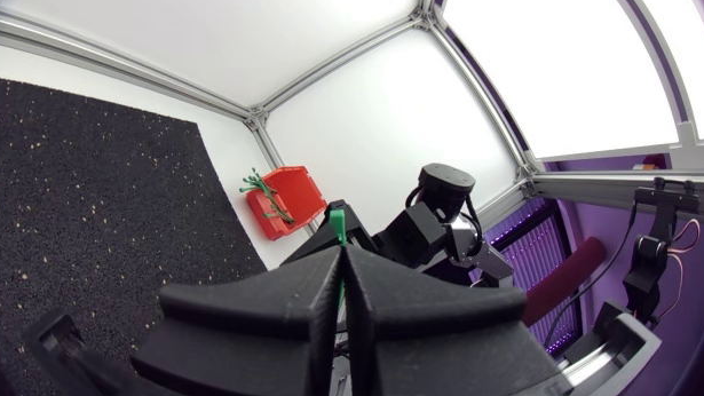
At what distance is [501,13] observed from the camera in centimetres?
44.9

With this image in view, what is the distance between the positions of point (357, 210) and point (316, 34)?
1.911 ft

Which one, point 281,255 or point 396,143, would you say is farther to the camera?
point 396,143

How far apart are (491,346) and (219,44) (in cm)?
66.8

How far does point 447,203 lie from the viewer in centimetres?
27.2

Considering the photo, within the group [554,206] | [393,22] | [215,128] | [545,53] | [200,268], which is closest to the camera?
[200,268]

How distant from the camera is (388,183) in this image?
2.837 ft

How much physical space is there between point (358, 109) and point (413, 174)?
0.953 feet

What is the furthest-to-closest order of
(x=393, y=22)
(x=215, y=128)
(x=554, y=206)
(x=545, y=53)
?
(x=554, y=206)
(x=393, y=22)
(x=215, y=128)
(x=545, y=53)

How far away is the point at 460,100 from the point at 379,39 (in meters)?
0.358

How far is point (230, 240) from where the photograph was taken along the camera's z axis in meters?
0.447

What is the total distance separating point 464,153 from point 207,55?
0.827 meters

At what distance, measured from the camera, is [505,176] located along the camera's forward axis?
2.651 ft

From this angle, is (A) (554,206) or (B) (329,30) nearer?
(B) (329,30)

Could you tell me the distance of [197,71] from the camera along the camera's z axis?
50.8cm

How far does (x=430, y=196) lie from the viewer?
276mm

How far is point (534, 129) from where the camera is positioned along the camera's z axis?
635 millimetres

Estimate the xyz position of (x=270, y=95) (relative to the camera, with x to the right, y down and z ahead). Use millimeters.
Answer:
(-291, -366, 849)

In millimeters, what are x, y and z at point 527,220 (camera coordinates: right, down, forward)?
(1925, 276, 2387)

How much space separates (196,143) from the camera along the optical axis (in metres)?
0.483

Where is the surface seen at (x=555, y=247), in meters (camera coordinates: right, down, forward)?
(2.364, 0.621, 2.297)

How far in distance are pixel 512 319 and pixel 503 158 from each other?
0.931m

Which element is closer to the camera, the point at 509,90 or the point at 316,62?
the point at 509,90
